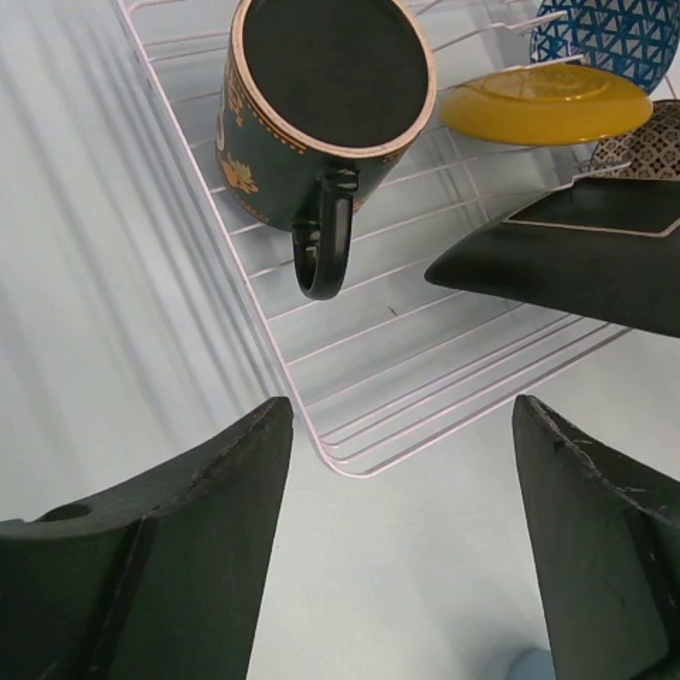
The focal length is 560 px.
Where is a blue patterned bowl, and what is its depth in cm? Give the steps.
Pixel: (626, 38)
Edge pixels: (531, 46), (677, 46)
Span in the image = 677 - 531 = 146 px
Real span ≈ 10.9 cm
Depth = focal length × real span / span in the image = 560 × 10.9 / 146 = 41.8 cm
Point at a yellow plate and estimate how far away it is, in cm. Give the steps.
Pixel: (548, 105)
Edge pixels: (442, 104), (652, 104)
Span in the image = 652 - 442 = 210 px
Real span ≈ 13.8 cm
Depth = focal length × real span / span in the image = 560 × 13.8 / 210 = 36.8 cm
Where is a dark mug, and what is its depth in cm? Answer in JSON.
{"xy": [327, 95], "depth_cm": 25.4}
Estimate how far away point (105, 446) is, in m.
0.308
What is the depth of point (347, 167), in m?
0.254
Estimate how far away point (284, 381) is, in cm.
35.0
